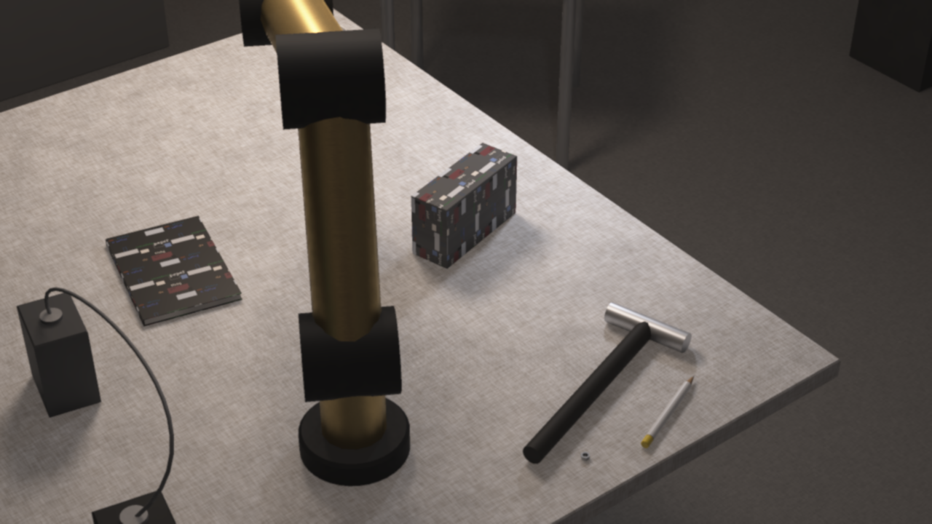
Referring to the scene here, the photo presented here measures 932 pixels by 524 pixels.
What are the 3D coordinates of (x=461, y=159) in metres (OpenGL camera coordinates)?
(-0.006, 0.139, -2.069)

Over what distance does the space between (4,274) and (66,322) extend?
0.302m

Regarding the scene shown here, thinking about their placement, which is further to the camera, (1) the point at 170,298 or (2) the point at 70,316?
(1) the point at 170,298

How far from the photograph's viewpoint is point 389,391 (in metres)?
1.652

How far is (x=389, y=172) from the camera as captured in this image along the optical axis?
7.269 feet

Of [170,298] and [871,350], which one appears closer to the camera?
[170,298]

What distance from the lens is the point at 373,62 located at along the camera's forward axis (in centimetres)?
151.8

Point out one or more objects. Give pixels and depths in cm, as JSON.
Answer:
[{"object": "book", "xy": [172, 270], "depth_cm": 200.9}, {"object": "hammer", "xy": [606, 373], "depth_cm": 182.7}]

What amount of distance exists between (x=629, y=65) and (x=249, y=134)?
1640 mm

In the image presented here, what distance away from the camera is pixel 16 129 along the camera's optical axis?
230.8cm

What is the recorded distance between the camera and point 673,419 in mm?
1797

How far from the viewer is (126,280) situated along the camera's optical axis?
1.992m

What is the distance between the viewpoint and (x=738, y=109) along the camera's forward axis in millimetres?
3573

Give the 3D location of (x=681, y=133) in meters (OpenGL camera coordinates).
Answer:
(0.494, 0.295, -3.488)

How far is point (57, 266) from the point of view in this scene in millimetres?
2034

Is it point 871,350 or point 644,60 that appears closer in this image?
point 871,350

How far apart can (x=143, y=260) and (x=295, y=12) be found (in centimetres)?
53.2

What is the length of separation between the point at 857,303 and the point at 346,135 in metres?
1.709
